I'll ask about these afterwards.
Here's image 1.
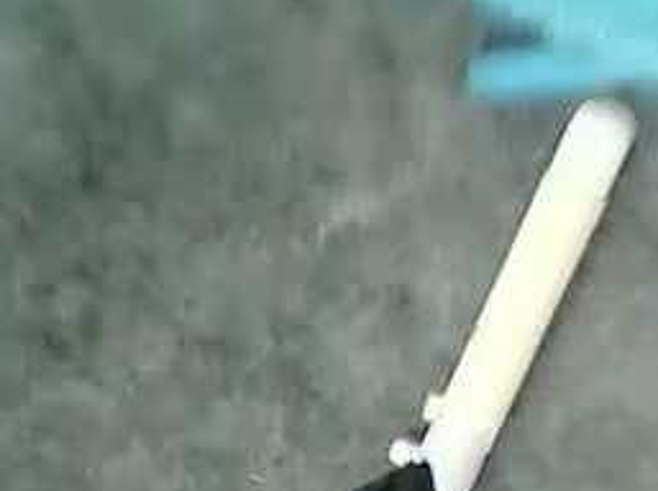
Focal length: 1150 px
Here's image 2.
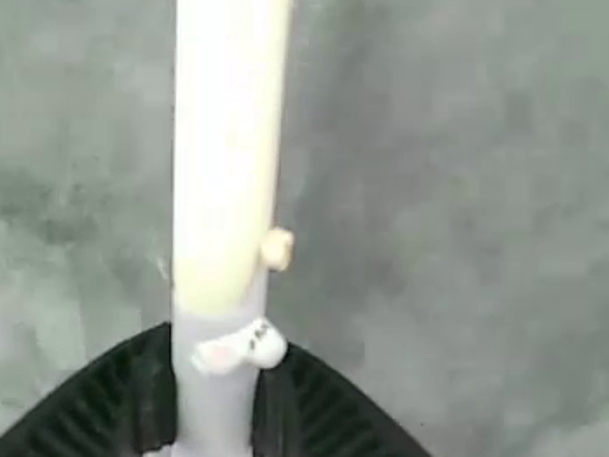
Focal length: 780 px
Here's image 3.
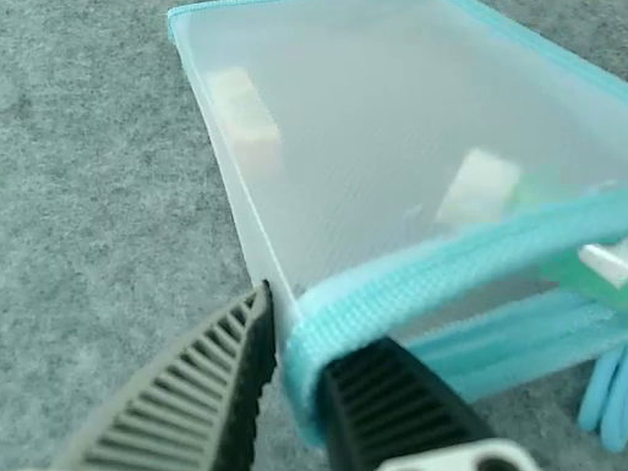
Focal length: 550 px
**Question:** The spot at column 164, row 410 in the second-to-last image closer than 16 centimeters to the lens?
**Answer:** yes

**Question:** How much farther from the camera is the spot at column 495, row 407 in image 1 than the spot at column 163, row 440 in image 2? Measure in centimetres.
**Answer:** 9.8 centimeters

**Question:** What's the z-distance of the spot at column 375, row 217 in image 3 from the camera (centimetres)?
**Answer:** 16.7 centimeters

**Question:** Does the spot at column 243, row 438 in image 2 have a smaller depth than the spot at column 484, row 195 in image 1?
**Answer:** yes

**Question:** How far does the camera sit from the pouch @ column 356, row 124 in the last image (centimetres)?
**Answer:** 20.2 centimeters

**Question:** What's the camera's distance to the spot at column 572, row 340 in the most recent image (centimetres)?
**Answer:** 13.6 centimeters

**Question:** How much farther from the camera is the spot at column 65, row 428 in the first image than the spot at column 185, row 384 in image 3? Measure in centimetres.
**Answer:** 14.1 centimeters

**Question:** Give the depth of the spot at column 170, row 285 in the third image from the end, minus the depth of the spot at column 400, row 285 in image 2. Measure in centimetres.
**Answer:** 8.6 centimeters

